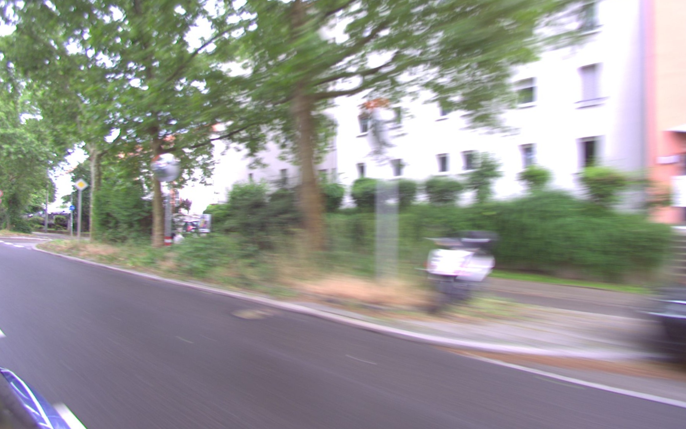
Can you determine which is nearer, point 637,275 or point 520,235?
point 637,275

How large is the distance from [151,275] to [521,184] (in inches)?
551

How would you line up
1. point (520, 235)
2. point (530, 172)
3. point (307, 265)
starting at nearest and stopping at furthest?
point (307, 265) → point (520, 235) → point (530, 172)

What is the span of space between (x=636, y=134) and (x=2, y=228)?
43.4 m

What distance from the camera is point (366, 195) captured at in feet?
50.9

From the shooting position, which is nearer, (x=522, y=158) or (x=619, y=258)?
(x=619, y=258)

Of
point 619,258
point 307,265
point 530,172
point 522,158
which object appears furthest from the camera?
point 522,158

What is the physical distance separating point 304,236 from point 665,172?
36.5ft

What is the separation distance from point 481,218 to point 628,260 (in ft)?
12.5

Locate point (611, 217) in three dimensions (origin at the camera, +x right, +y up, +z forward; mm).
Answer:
(6986, -85, 10004)

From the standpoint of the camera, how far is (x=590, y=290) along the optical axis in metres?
9.32

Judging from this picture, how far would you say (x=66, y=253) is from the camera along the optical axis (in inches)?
608

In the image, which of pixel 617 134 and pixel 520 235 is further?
pixel 617 134

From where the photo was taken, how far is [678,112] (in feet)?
37.4

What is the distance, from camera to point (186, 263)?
8.96 m

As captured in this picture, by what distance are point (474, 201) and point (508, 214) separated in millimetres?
2855

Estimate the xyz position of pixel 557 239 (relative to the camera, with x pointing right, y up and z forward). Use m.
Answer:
(5.74, -0.64, 10.27)

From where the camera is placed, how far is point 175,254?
10.7 meters

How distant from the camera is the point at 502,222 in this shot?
38.4ft

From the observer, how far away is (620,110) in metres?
13.7

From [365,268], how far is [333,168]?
636 inches

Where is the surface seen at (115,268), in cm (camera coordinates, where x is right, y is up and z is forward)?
(-675, -154, 1114)

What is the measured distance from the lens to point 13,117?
31364 millimetres
